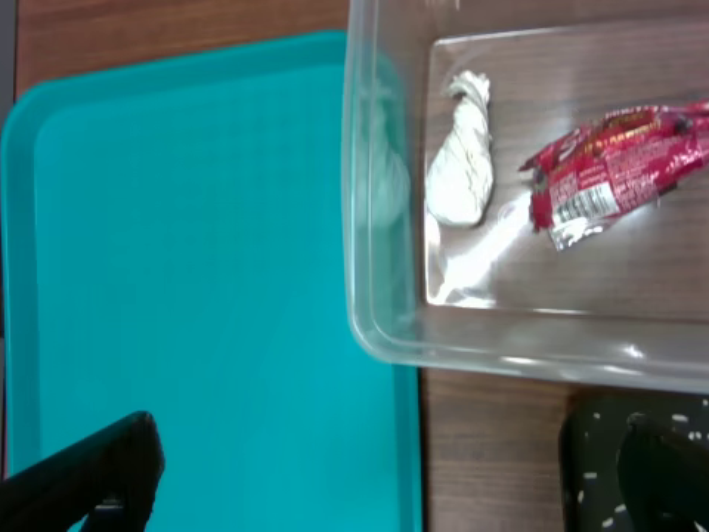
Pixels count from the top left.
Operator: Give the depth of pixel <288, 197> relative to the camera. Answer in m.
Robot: 0.308 metres
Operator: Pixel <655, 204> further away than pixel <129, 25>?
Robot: no
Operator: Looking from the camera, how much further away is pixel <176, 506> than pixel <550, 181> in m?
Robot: 0.099 metres
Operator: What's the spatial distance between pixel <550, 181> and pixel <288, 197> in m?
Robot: 0.158 metres
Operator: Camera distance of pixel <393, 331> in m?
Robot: 0.204 metres
